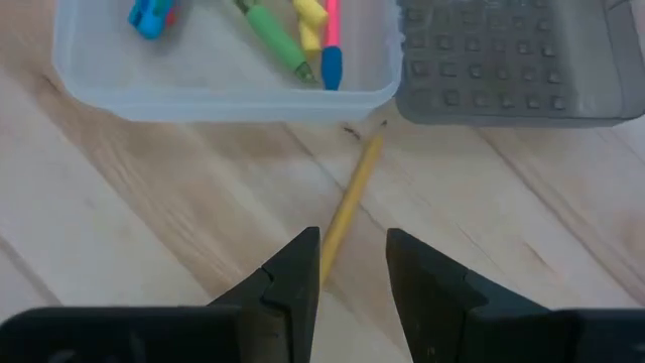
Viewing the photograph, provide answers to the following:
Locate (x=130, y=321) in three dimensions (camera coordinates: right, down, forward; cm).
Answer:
(-2.1, 1.5, 3.5)

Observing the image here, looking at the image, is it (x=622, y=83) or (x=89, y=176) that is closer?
(x=89, y=176)

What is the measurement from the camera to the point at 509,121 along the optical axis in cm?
16.4

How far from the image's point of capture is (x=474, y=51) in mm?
185

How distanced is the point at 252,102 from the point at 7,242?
4.65 inches

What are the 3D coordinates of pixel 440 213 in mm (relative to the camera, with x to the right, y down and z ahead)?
(60, 15, 168)

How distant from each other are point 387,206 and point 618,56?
0.155 meters

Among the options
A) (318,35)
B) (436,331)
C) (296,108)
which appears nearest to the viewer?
(436,331)

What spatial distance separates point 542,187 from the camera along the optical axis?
181 millimetres

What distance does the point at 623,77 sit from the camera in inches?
6.92

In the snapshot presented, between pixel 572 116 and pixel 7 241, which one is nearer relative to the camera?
pixel 7 241

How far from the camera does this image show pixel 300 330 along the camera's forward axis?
0.070m

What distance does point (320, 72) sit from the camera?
165 millimetres

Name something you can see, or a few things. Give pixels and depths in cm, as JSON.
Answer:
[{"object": "supply box", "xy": [223, 96], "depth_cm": 12.6}, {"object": "yellow pencil", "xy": [345, 211], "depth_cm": 16.0}]

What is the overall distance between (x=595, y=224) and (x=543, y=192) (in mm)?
35

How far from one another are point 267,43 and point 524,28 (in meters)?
0.154

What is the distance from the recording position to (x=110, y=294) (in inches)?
5.39

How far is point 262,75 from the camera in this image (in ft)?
0.535
